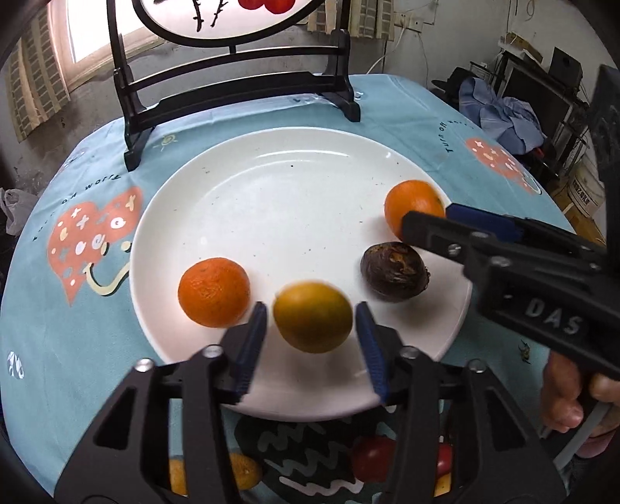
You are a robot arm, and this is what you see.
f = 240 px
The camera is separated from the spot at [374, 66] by 79.9 cm.
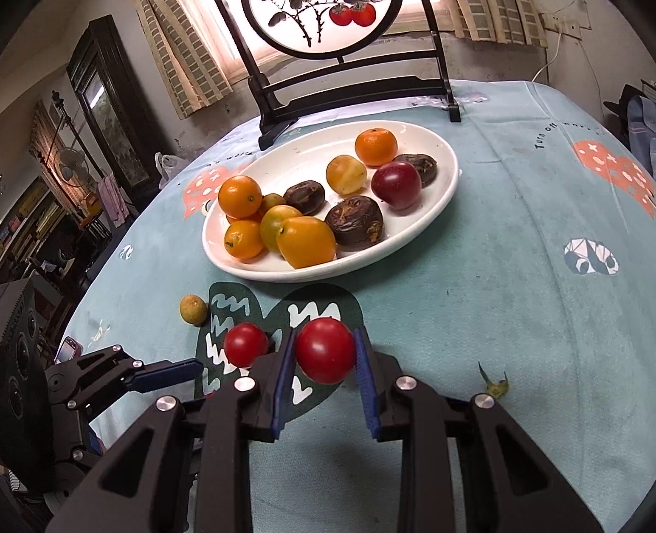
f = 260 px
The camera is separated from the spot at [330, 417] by 12.9 cm.
